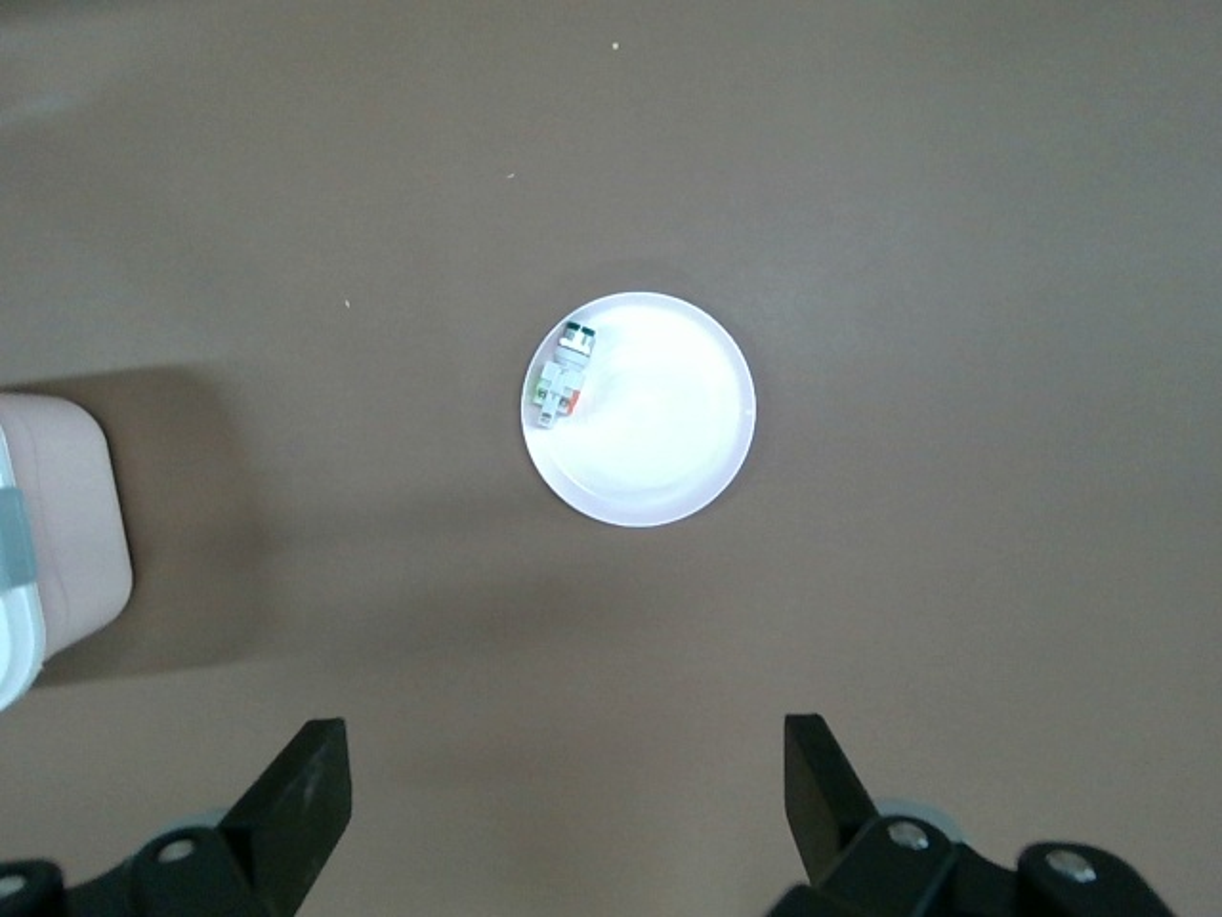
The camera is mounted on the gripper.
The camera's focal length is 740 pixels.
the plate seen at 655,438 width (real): 18.4 centimetres
